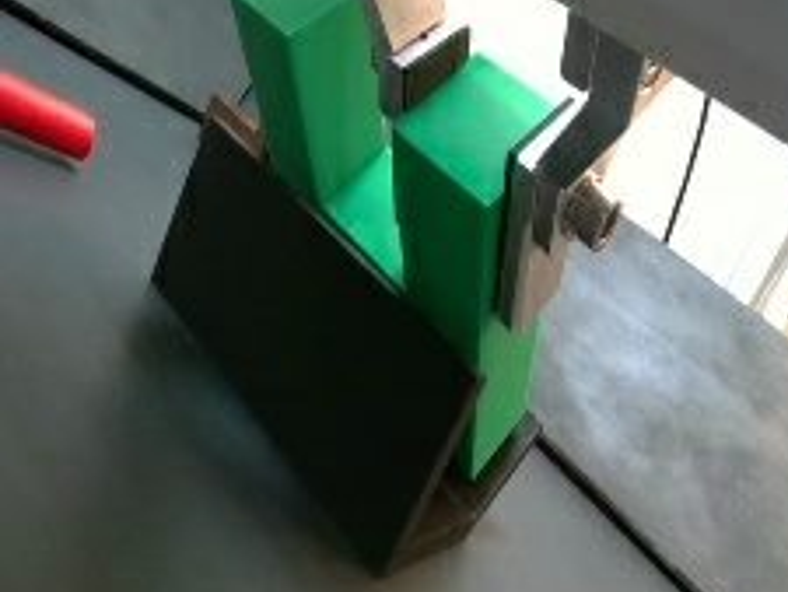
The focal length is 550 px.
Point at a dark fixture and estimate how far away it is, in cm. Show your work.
Position in the image: (316, 380)
Edge pixels: (256, 411), (383, 280)
Size in the image = √((383 - 256)² + (411 - 280)²) = 182 px
Physical size ≈ 5.2 cm
Distance = focal length × physical size / size in the image = 550 × 5.2 / 182 = 15.7 cm
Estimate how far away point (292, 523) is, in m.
0.139
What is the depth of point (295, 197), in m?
0.165
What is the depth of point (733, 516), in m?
0.343
